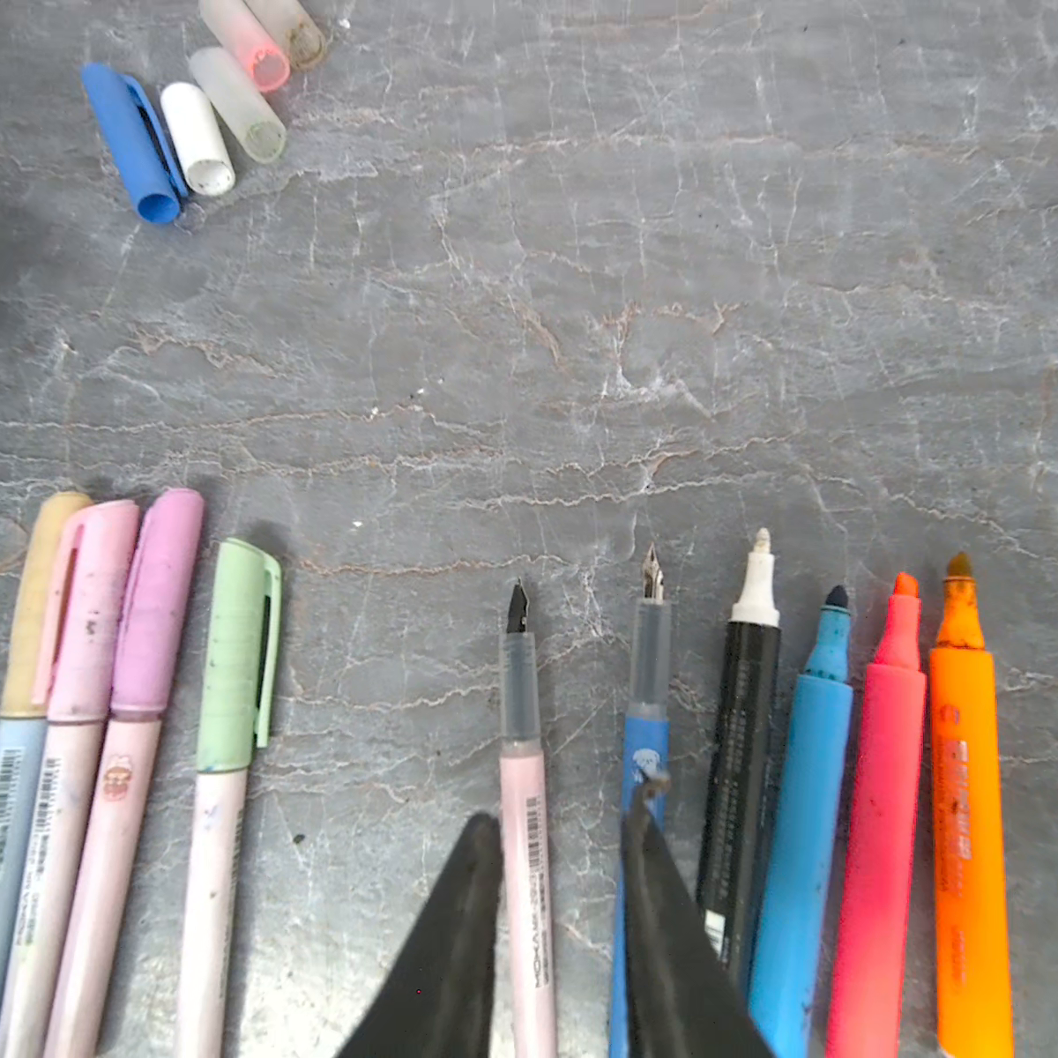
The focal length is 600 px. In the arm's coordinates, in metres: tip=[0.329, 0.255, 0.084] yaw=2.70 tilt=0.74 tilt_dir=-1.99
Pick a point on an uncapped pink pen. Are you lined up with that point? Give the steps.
Uncapped pink pen: pixel (524, 779)
Going straight down, the gripper lands at: (557, 785)
Offset right in the picture ≈ -0.008 m
Offset up in the picture ≈ 0.003 m
Picture right, in the arm's axes = (cos(yaw), sin(yaw)) = (cos(2.70), sin(2.70)) = (-0.904, 0.427)
Picture up, in the arm's axes = (-sin(yaw), cos(yaw)) = (-0.427, -0.904)
Move = offset right * picture right + offset up * picture up = -0.008 * (-0.904, 0.427) + 0.003 * (-0.427, -0.904) = (0.006, -0.006) m
New position = tip + move = (0.329, 0.255) + (0.006, -0.006) = (0.335, 0.249) m
Length of the move = sqrt(0.006^2 + (-0.006)^2) = 0.008 m
Lined up (within 0.02 m)? 0.008 < 0.02, so yes
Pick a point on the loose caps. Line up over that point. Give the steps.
Loose caps: pixel (197, 130)
Going straight down, the gripper lands at: (557, 785)
Offset right in the picture ≈ -0.121 m
Offset up in the picture ≈ 0.191 m
Picture right, in the arm's axes = (cos(yaw), sin(yaw)) = (cos(2.70), sin(2.70)) = (-0.904, 0.427)
Picture up, in the arm's axes = (-sin(yaw), cos(yaw)) = (-0.427, -0.904)
Move = offset right * picture right + offset up * picture up = -0.121 * (-0.904, 0.427) + 0.191 * (-0.427, -0.904) = (0.028, -0.224) m
New position = tip + move = (0.329, 0.255) + (0.028, -0.224) = (0.357, 0.031) m
Length of the move = sqrt(0.028^2 + (-0.224)^2) = 0.226 m
Lined up already (within 0.02 m)? 0.226 >= 0.02, so no
